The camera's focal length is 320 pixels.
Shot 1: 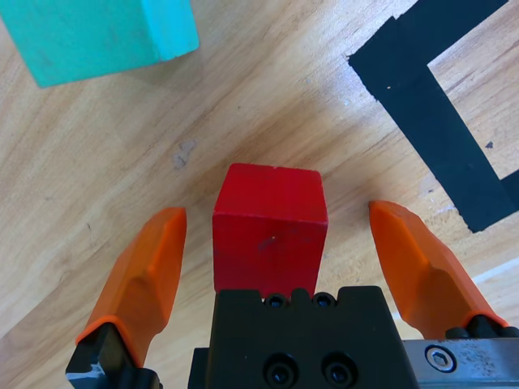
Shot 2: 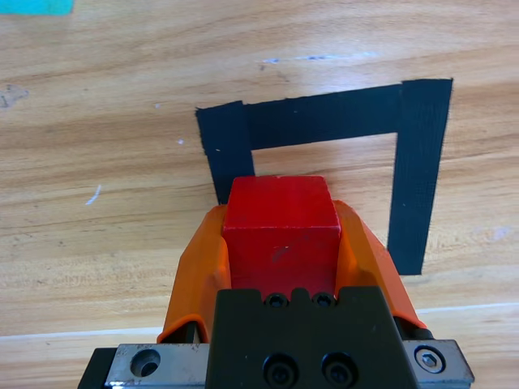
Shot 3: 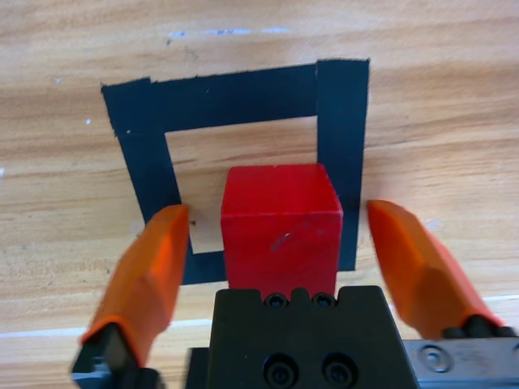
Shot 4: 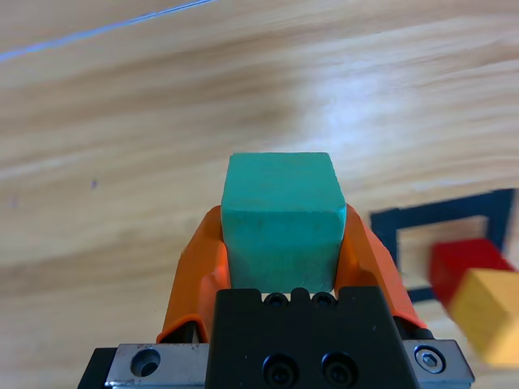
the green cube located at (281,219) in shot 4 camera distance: 10.2cm
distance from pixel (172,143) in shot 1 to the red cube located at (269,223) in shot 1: 6.3cm
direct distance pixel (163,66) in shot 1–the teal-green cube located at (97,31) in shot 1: 4.4cm
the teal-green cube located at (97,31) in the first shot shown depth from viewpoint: 8.1cm
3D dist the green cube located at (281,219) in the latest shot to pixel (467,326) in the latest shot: 18.3cm
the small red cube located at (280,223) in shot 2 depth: 10.8cm
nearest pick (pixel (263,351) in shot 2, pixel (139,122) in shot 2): Pixel (263,351) in shot 2
